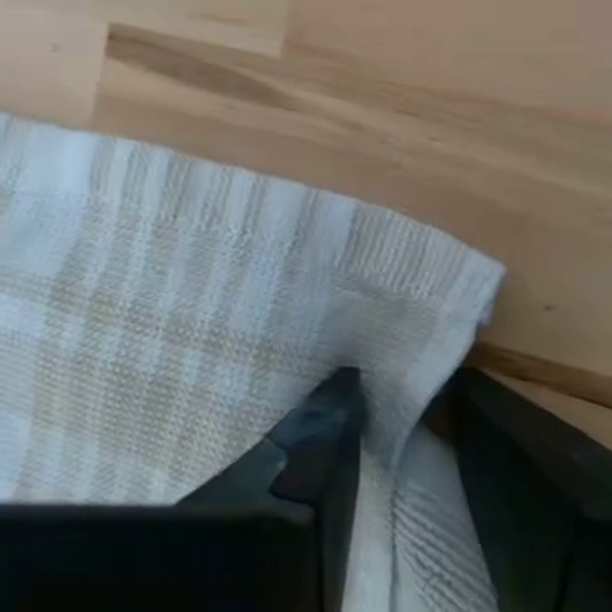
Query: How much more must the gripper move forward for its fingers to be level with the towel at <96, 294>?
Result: 0.015 m.
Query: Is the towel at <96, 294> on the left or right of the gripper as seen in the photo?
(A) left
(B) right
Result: (A) left
